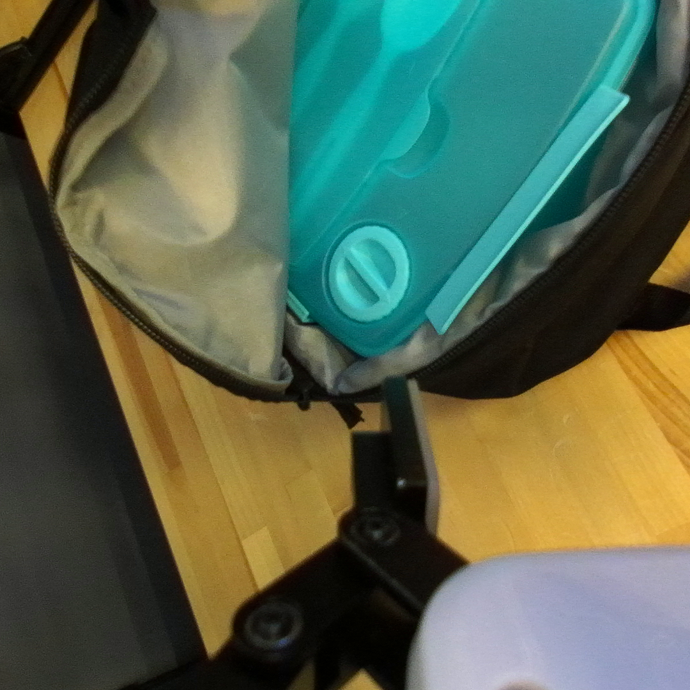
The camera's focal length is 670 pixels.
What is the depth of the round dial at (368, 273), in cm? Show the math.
True size ≈ 4.2 cm
Opposite edges: (368, 226), (368, 322)
Size in the image = 322 − 226 = 96 px
Distance from the camera = focal length × true size ÷ size in the image = 670 × 4.2 ÷ 96 = 29.3 cm
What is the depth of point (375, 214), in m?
0.29
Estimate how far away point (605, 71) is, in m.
0.24
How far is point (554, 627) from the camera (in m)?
0.07
